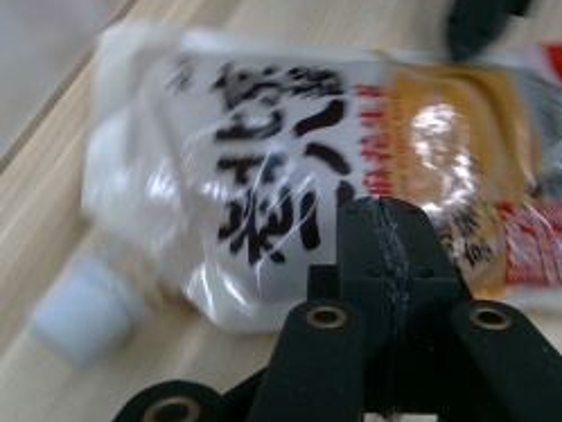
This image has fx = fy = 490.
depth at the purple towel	not in view
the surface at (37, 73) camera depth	14 cm
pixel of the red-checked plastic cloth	red-checked plastic cloth not visible
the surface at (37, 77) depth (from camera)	14 cm
